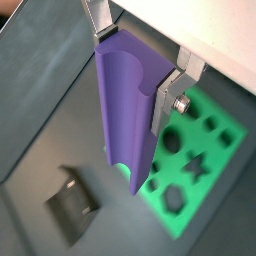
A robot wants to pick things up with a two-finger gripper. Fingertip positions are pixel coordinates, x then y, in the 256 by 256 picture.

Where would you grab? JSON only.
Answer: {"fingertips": [[78, 197], [86, 179]]}

